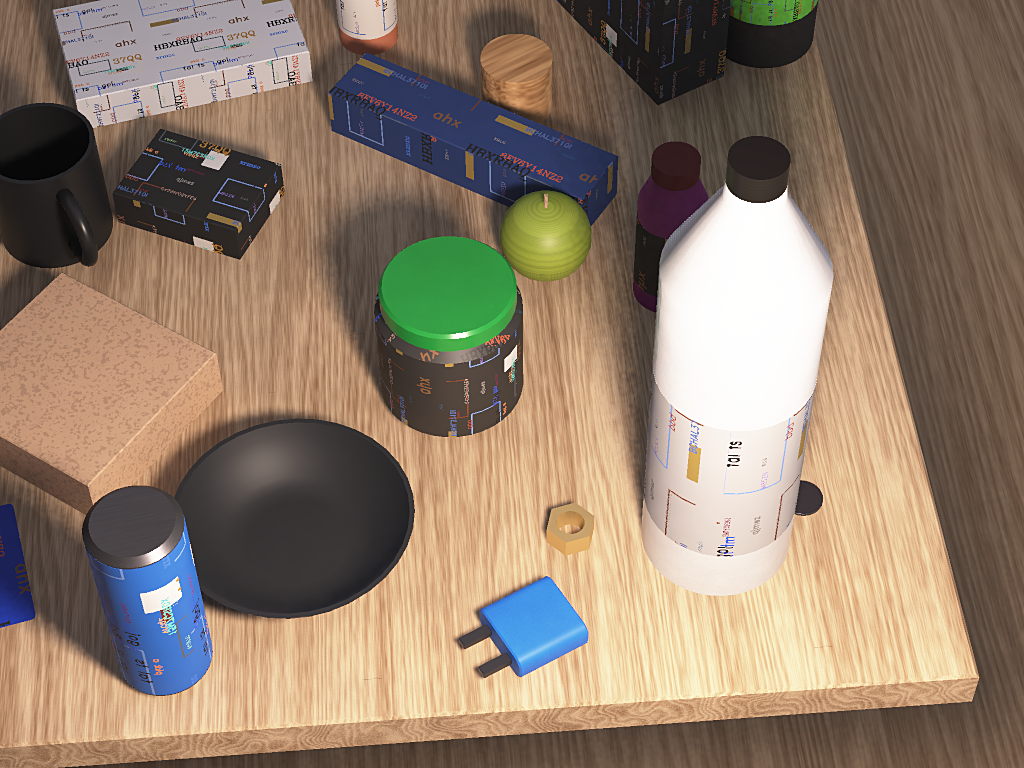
Q1. Tell me the distance from the viewpoint to the bowl at (295, 517).
A1. 1.25 meters

Q2. Am I right that the surface at (905, 178) is closer to the camera than the nut at (570, 518), or not? True or false?
A2. False

Q3. Estimate the distance from the camera to the charger at (528, 629).
A3. 1.18 meters

Q4. Find the depth of the mug at (57, 204).
A4. 1.35 meters

Q5. i need the depth for the surface at (575, 252)
A5. 1.34 meters

